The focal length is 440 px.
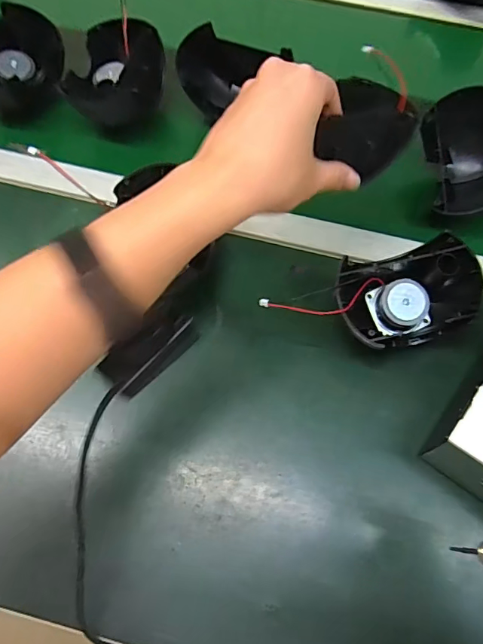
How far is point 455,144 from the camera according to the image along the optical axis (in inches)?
20.21

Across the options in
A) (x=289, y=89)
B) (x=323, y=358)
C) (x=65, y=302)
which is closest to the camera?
(x=65, y=302)

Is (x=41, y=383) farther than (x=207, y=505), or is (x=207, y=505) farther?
(x=207, y=505)

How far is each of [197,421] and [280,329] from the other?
0.120 m

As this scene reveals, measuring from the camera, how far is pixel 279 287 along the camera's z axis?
1.544ft

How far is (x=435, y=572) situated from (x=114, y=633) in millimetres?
259

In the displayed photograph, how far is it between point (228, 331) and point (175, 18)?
1.851ft

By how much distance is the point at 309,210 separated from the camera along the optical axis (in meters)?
0.581

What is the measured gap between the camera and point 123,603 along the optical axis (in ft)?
1.124

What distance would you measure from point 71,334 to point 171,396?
0.184 m

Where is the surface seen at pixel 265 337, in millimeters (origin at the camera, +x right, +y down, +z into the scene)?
(25, 17, 440)

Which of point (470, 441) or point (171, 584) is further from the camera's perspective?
point (171, 584)

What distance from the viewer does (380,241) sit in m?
0.473

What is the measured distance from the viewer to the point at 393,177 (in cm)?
53.9

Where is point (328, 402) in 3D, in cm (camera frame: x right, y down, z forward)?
(8.2, 7.6, 40.1)

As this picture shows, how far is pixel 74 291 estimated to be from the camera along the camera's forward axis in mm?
245

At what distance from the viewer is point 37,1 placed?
1.056 meters

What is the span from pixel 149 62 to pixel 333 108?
312 mm

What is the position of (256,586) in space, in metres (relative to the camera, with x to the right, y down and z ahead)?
(0.012, 0.216, 0.341)

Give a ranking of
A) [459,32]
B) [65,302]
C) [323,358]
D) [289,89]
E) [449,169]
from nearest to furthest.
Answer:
[65,302], [289,89], [323,358], [449,169], [459,32]

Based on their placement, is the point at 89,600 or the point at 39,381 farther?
the point at 89,600

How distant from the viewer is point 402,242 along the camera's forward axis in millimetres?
466

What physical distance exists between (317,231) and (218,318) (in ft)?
0.491
